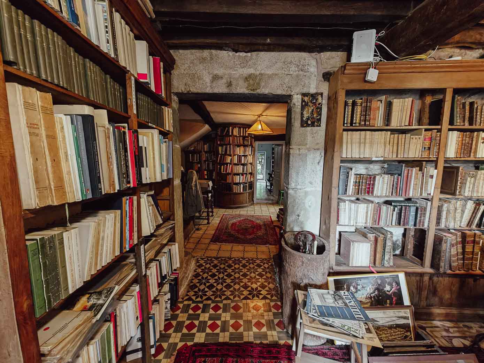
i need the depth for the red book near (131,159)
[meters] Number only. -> 1.01
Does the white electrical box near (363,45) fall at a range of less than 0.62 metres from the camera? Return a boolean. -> False
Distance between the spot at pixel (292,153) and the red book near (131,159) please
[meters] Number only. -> 1.03
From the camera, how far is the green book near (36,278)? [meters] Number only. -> 0.66
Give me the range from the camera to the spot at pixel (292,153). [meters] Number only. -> 1.58
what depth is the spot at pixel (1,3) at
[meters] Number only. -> 0.60
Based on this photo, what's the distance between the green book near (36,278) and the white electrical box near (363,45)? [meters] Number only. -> 1.84
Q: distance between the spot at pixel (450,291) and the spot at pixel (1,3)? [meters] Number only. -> 2.55
